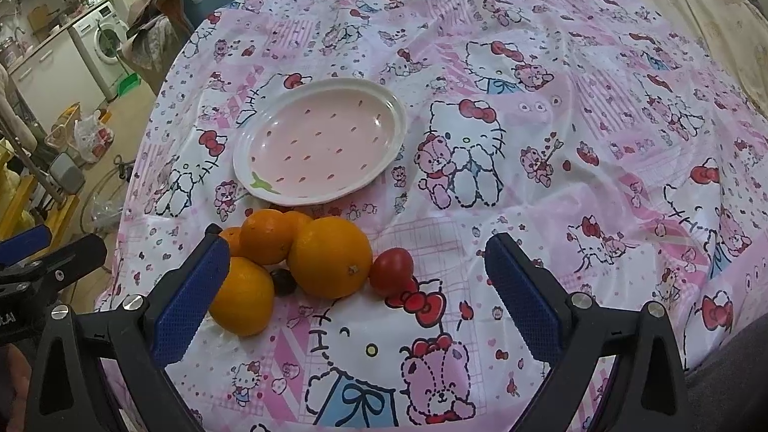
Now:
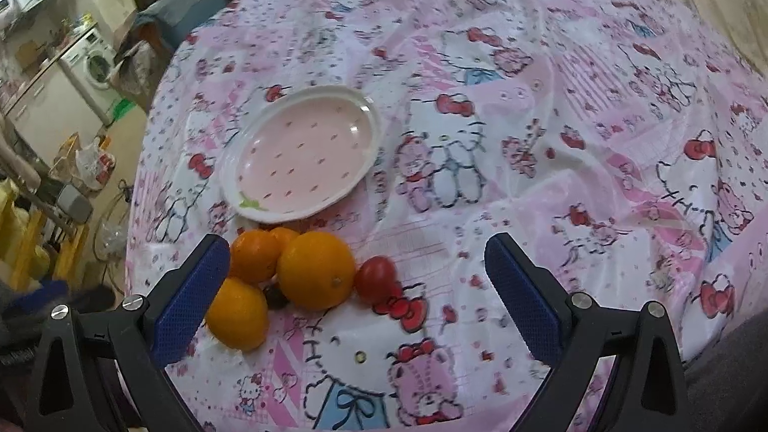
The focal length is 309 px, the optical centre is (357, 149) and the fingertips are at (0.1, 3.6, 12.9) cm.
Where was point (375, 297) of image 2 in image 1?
[390, 289]
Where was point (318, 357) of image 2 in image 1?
[325, 347]
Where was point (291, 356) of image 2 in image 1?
[294, 345]
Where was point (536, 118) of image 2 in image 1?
[555, 132]
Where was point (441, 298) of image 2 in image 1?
[457, 294]
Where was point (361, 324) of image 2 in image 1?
[374, 316]
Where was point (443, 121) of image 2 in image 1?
[466, 125]
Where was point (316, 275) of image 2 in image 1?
[331, 261]
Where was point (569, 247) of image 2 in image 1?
[582, 254]
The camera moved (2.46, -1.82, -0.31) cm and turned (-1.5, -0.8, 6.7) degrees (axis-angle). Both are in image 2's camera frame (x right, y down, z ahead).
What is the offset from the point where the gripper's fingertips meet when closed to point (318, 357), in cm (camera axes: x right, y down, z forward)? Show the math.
Same point in image 1: (325, 347)
Lens distortion: too large to triangulate
Depth by eye: about 18.9 cm
Right of the camera: about -2.9 cm
Down from the camera: about 15.3 cm
From the fingertips = (right, down, depth) - fingertips = (-2.9, 15.3, 18.9) - (0.1, 3.6, 12.9) = (-3.0, 11.7, 6.0) cm
Between the fingers? no
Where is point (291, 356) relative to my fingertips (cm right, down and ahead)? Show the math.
Same point in image 1: (294, 345)
Lens distortion: too large to triangulate
Depth by eye: about 19.5 cm
Right of the camera: about -5.1 cm
Down from the camera: about 16.0 cm
From the fingertips = (right, down, depth) - fingertips = (-5.1, 16.0, 19.5) - (0.1, 3.6, 12.9) = (-5.2, 12.4, 6.6) cm
Between the fingers? no
